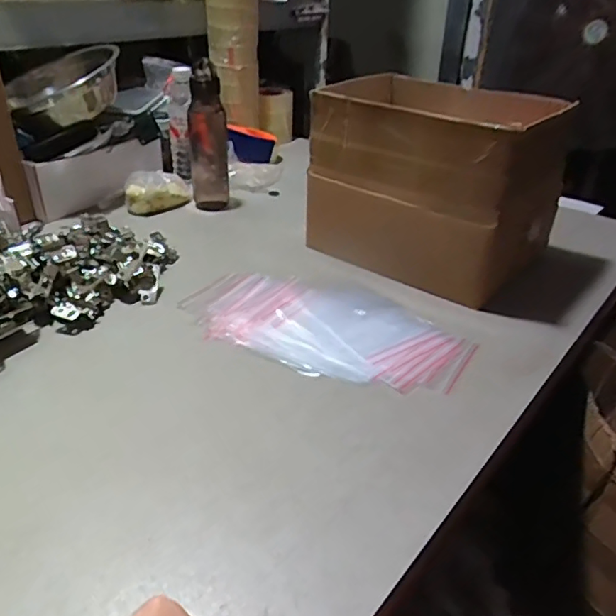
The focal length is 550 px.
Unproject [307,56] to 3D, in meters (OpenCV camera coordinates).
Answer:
(-0.001, -0.755, 1.643)

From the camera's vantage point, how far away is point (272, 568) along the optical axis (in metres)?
0.428

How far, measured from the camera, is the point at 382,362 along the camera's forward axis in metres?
0.638

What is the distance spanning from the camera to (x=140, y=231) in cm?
101.3

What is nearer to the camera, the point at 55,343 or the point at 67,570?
the point at 67,570

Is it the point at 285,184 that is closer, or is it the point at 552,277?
the point at 552,277

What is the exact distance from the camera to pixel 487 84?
2.379 metres

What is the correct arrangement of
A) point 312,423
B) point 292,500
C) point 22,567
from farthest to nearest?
1. point 312,423
2. point 292,500
3. point 22,567

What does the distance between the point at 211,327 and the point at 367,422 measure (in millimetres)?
247

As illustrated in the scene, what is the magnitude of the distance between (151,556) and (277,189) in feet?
2.732

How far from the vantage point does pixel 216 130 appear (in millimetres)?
930

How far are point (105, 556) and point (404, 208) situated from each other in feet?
1.898

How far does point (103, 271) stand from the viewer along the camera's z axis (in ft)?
2.492

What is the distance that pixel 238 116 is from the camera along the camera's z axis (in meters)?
1.315

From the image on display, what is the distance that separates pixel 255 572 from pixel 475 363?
0.366 metres

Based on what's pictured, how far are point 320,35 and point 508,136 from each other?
3.641ft

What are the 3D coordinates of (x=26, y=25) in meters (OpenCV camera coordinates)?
(-0.529, -0.530, 1.030)

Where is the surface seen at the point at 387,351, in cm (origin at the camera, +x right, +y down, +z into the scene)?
(9.5, 5.2, 65.6)

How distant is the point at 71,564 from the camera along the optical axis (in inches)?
16.48

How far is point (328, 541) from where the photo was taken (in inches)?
17.78

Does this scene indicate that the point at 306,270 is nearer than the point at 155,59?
Yes

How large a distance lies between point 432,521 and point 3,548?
13.57 inches

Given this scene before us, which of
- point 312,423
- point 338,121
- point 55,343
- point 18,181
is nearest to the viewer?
point 312,423
